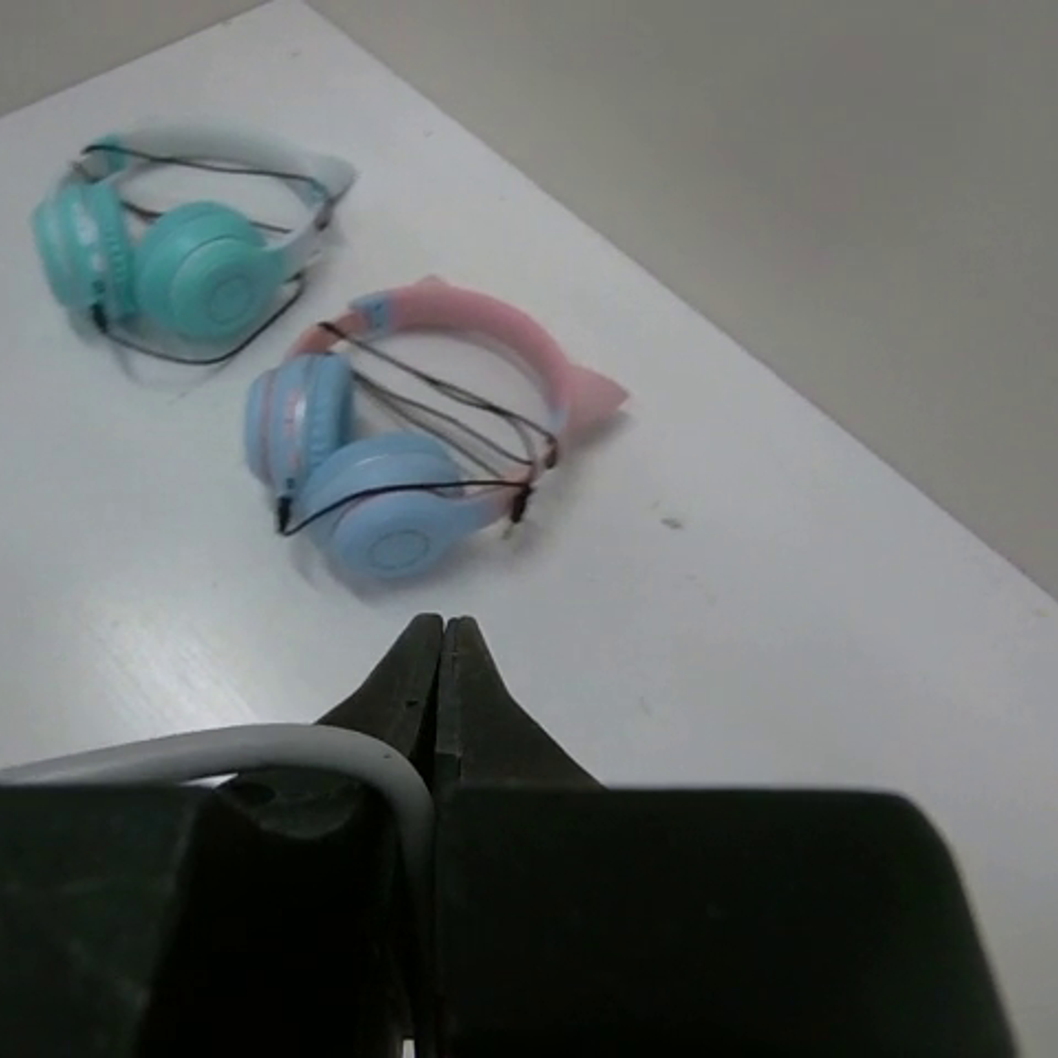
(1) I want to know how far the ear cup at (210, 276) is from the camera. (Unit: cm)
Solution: 51.5 cm
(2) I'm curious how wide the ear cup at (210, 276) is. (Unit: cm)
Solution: 8.4 cm
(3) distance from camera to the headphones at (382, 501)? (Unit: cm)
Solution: 44.1 cm
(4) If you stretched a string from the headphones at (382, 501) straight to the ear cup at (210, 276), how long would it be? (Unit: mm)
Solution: 191 mm
